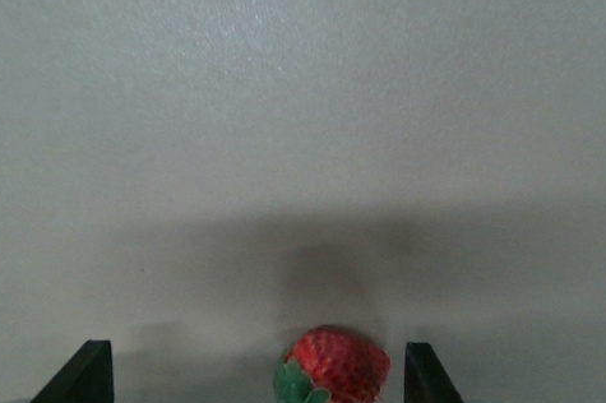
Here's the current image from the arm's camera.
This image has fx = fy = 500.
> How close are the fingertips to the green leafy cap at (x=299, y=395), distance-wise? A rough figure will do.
0.02m
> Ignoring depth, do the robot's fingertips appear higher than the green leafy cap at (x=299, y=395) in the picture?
yes
